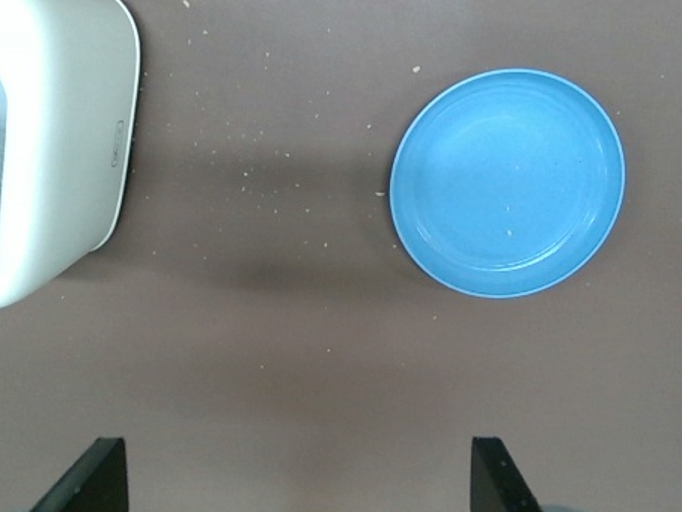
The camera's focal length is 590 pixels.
**Question:** How far does the hand have to reach forward to get level with the blue plate at <506, 181>, in meters?
**Answer:** 0.353 meters

**Question:** How far does the hand have to reach forward to get level with the white toaster at <47, 88>, in meters?
**Answer:** 0.193 meters

**Question:** What's the left-right and up-down distance between where the gripper is pointing and the white toaster at <47, 88>, in meters?
**Answer:** left by 0.163 meters and up by 0.130 meters

**Question:** On which side, left or right, of the fingers is the blue plate at <506, 181>?
**Answer:** right

**Question:** Compute the up-down displacement of the blue plate at <506, 181> from the gripper's pointing axis in the end effector's frame. In meters, please.
**Answer:** up by 0.073 meters

